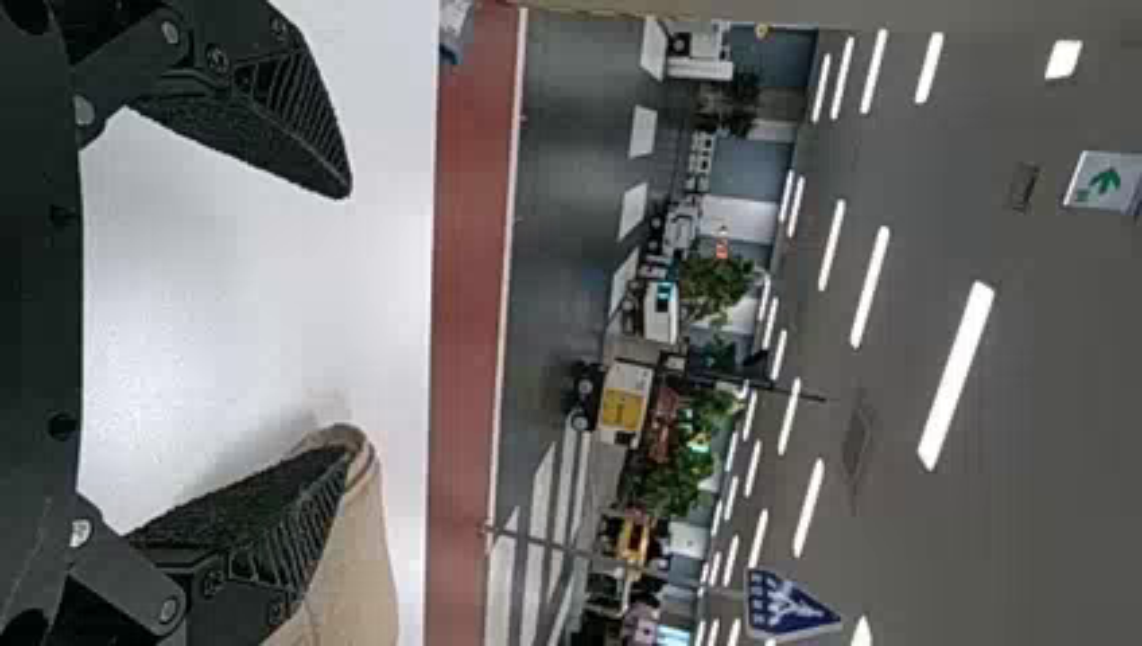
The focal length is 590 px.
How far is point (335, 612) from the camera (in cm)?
33.4
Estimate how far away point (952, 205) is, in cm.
428.2
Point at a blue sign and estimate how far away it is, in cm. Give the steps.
Pixel: (787, 615)
Endpoints: (747, 606), (825, 606)
Apparent size = 825 - 747 = 78 px
Real size ≈ 41.2 cm
Depth = focal length * real size / apparent size = 590 * 41.2 / 78 = 311.6 cm
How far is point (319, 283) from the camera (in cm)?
32.9
